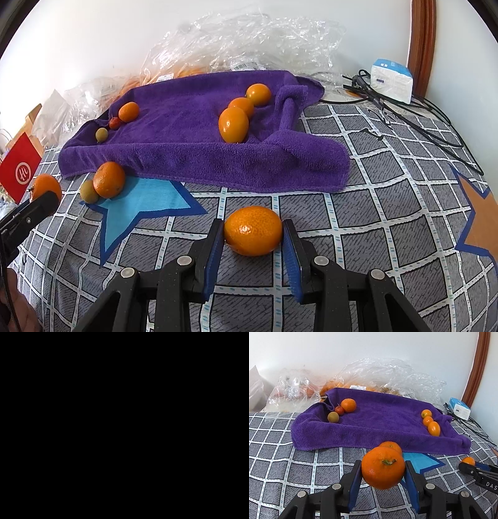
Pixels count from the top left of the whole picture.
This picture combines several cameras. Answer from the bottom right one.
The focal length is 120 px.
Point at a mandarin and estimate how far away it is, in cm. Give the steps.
Pixel: (383, 468)
Opposite edges: (361, 463), (404, 472)
Span in pixels = sqrt((404 - 361)^2 + (472 - 463)^2) = 44 px
True span: about 3.8 cm
Distance from the camera = focal length * true span / span in pixels = 120 * 3.8 / 44 = 10.4 cm
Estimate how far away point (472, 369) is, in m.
0.499
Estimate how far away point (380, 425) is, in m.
0.270
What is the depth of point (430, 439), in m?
0.217
